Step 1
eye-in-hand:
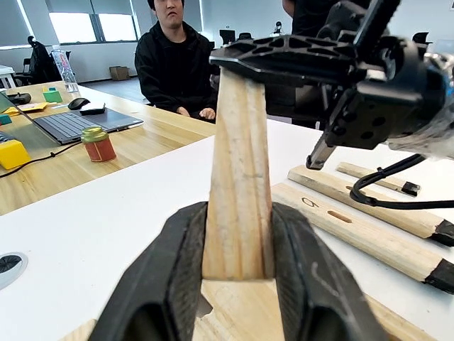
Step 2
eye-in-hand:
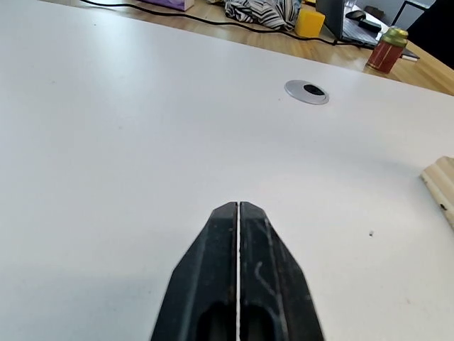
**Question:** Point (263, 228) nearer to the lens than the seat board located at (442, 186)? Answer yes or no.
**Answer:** Yes

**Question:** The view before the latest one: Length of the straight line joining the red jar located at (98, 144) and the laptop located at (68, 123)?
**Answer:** Measured in 3D, the distance from the red jar located at (98, 144) to the laptop located at (68, 123) is 33.0 cm.

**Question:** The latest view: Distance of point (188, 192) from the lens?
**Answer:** Point (188, 192) has a depth from the camera of 15.3 cm.

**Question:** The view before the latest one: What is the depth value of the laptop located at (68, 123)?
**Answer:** The estimated depth of the laptop located at (68, 123) from the camera is 68.8 cm.

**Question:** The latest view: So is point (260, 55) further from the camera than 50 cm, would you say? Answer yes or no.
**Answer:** No

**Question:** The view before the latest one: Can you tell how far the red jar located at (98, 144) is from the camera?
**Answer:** The red jar located at (98, 144) is at a depth of 47.8 cm.

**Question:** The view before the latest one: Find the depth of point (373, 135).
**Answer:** The camera is separated from point (373, 135) by 14.0 cm.

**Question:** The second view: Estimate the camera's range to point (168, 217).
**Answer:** The camera is separated from point (168, 217) by 13.8 cm.

